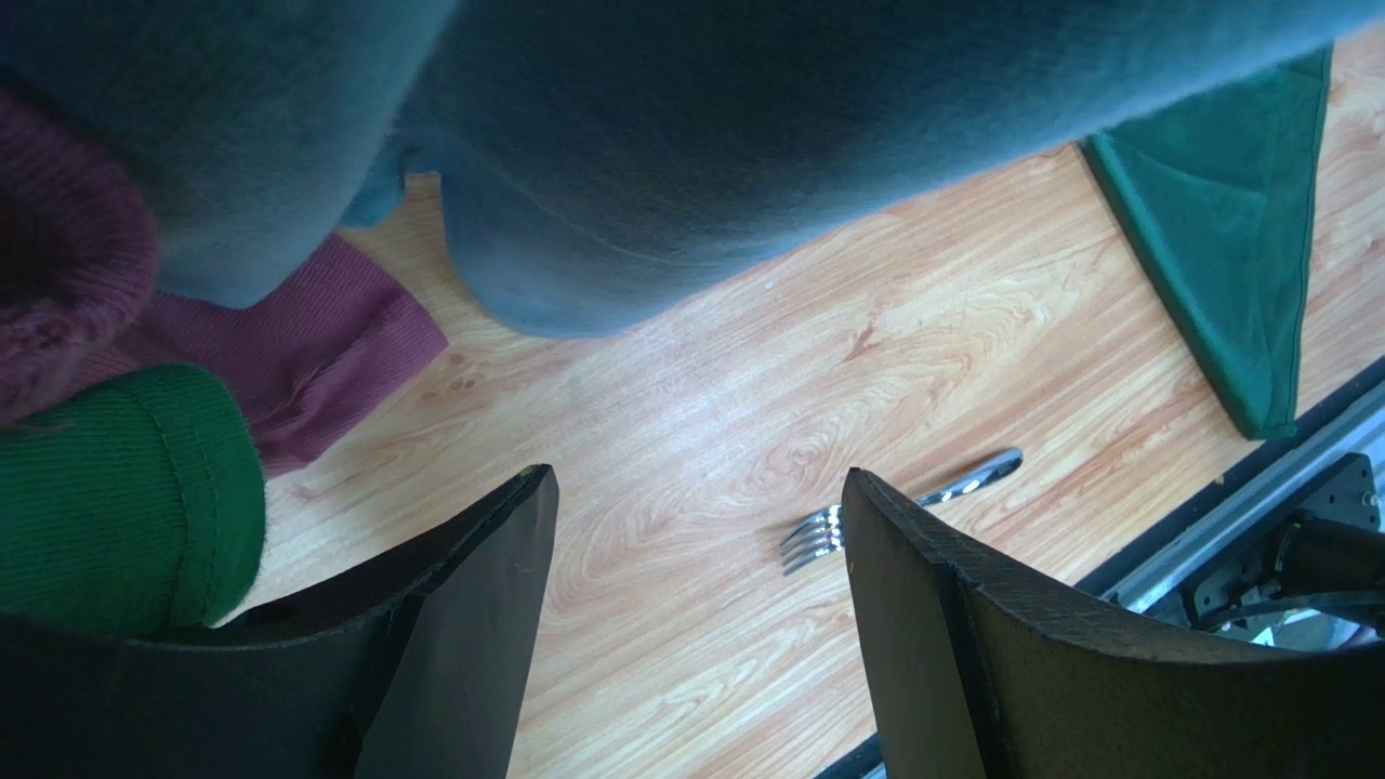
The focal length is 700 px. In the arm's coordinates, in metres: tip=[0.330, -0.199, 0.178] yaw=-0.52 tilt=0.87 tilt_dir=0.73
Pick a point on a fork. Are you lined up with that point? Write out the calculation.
Fork: pixel (809, 542)
Spot straight below the gripper: (566, 415)
Offset right in the picture ≈ 0.124 m
Offset up in the picture ≈ -0.067 m
Picture right, in the arm's axes = (cos(yaw), sin(yaw)) = (cos(-0.52), sin(-0.52)) = (0.868, -0.497)
Picture up, in the arm's axes = (-sin(yaw), cos(yaw)) = (0.497, 0.868)
Move = offset right · picture right + offset up · picture up = 0.124 · (0.868, -0.497) + (-0.067) · (0.497, 0.868) = (0.074, -0.120) m
Goal = tip + move = (0.330, -0.199) + (0.074, -0.120) = (0.404, -0.319) m
Distance to move = √(0.074² + (-0.120)²) = 0.141 m
Lined up (within 0.02 m)? 0.141 ≥ 0.02, so no
